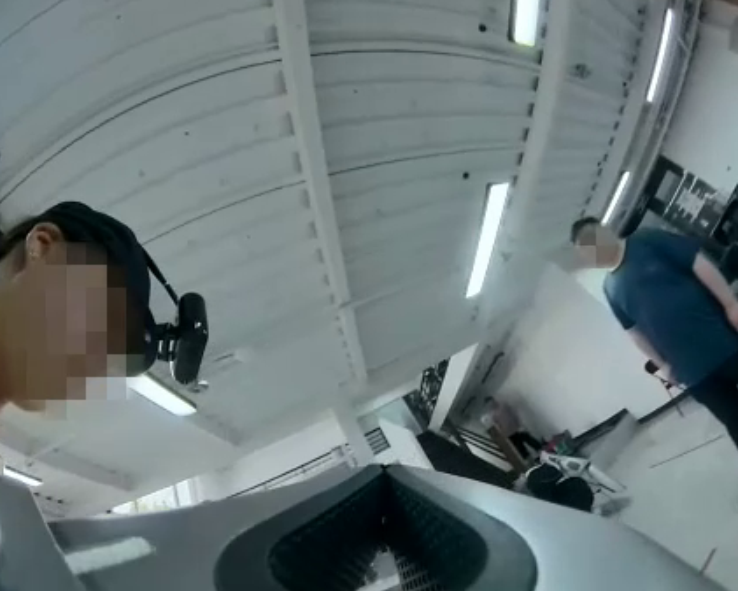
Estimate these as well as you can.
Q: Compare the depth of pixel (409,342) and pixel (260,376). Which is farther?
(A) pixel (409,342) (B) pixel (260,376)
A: (A) pixel (409,342)
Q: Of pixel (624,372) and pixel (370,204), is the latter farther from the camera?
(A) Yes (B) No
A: (B) No
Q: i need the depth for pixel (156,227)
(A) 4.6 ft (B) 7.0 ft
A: (A) 4.6 ft
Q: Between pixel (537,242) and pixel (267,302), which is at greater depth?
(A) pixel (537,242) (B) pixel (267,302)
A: (A) pixel (537,242)
